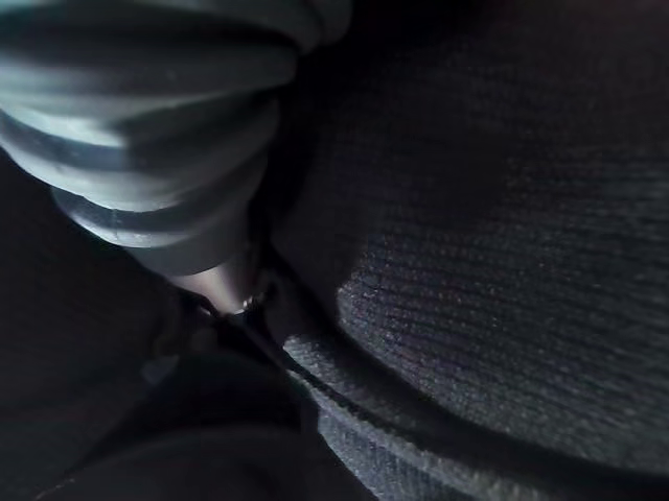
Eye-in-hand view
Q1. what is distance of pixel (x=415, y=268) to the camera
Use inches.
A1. 2.4

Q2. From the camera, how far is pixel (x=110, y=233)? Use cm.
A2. 6.3

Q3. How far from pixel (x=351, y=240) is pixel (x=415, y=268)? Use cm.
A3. 1.4

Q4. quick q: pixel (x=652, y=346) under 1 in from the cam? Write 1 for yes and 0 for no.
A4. 0

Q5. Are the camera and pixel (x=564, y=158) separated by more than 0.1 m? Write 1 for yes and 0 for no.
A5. 0

